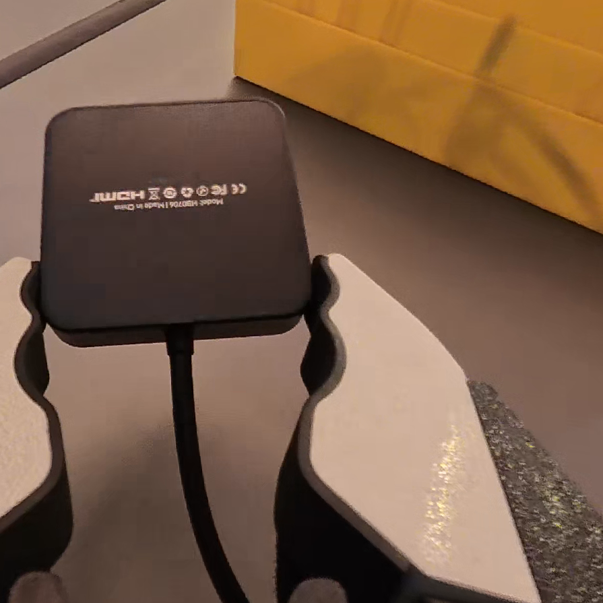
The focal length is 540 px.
camera range gap the spot at pixel (254,285) over the spot at pixel (371,407) ... 0.03 m
farther from camera (the spot at pixel (238,250) vs the spot at pixel (319,32)) ... the spot at pixel (319,32)
the spot at pixel (85,467) to the spot at pixel (244,105) depth separation ... 0.03 m
the spot at pixel (444,410) distance from lens ... 0.09 m
line length the spot at pixel (244,105) to the spot at pixel (85,467) ... 0.12 m
